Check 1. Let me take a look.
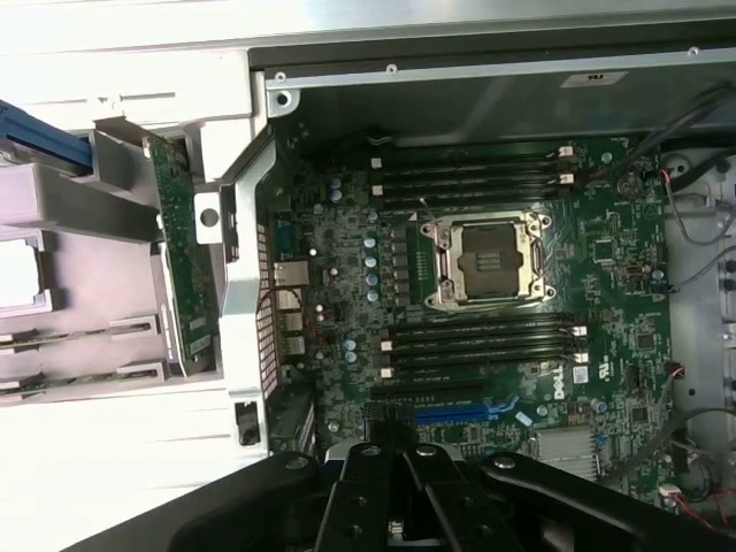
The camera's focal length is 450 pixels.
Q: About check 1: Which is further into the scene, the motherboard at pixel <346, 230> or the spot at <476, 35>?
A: motherboard at pixel <346, 230>
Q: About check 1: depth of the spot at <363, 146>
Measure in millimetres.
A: 337
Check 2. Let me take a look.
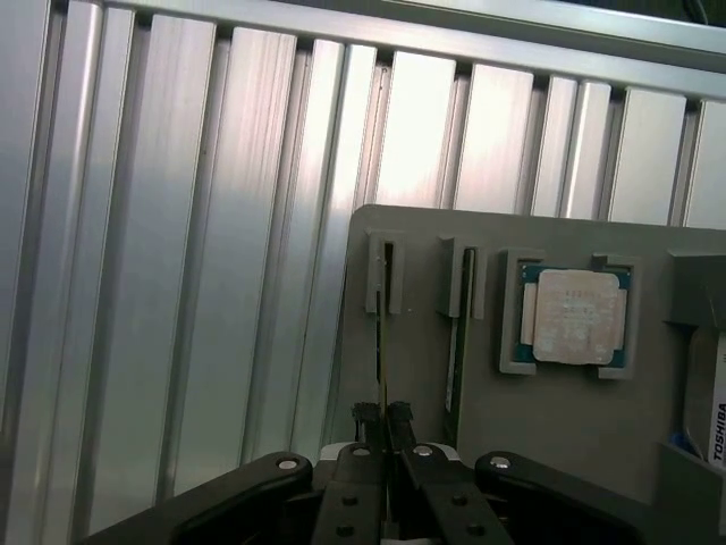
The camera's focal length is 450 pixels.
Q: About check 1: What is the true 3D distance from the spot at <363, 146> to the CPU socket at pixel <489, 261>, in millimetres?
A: 130
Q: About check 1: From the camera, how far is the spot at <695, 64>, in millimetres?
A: 210
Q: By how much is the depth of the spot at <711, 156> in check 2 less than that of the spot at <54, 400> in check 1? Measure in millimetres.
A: 139
